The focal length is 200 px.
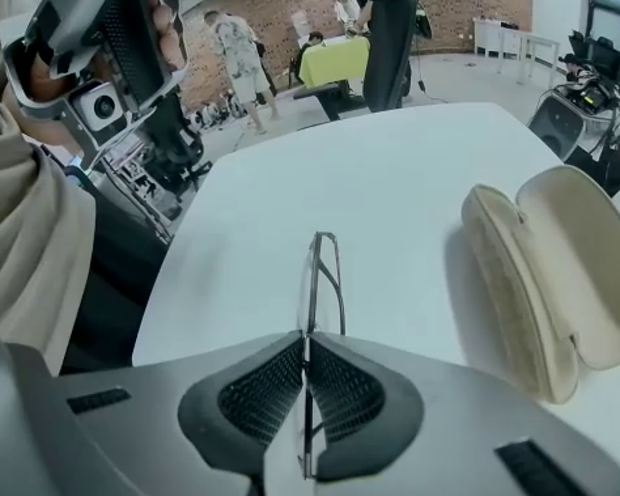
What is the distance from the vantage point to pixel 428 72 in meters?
2.238

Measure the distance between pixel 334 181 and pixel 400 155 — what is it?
103 millimetres

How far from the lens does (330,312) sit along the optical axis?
17.1cm

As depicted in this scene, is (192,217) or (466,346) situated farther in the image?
(192,217)

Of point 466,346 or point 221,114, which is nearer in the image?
point 466,346

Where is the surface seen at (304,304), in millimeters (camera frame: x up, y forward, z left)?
(-53, 184, 5)

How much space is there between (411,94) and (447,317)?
294.8 centimetres

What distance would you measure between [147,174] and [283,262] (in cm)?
260.4

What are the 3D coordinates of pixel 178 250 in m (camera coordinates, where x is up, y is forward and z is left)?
(-0.006, 0.286, 0.213)

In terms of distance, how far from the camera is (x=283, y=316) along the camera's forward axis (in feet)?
0.603

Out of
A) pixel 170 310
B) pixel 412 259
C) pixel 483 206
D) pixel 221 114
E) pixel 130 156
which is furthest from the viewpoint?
pixel 221 114

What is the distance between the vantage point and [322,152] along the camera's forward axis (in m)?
0.304

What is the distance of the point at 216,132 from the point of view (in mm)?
3253

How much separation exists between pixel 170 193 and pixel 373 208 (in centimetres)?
280.2

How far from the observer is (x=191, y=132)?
1.675 meters

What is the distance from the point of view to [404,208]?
0.203 meters

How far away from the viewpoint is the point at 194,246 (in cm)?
27.9
